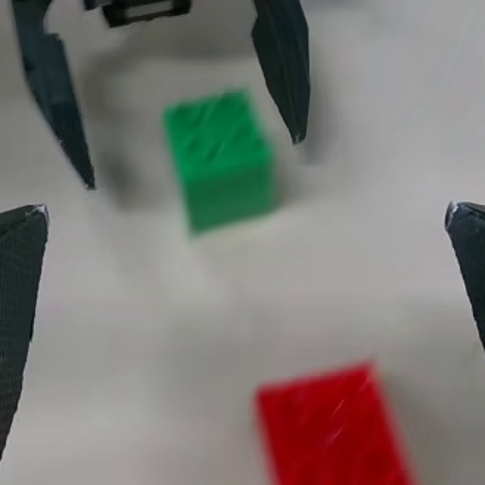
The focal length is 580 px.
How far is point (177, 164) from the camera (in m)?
0.186
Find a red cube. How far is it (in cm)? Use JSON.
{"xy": [335, 456], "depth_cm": 13.6}
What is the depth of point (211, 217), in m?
0.201
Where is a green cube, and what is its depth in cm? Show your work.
Pixel: (221, 165)
Endpoints: (206, 97), (239, 219)
Apparent size = √((239 - 206)² + (219 - 97)²) = 126 px
Actual size ≈ 4.4 cm
Depth = focal length · actual size / apparent size = 580 · 4.4 / 126 = 20.3 cm
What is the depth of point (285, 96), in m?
0.215
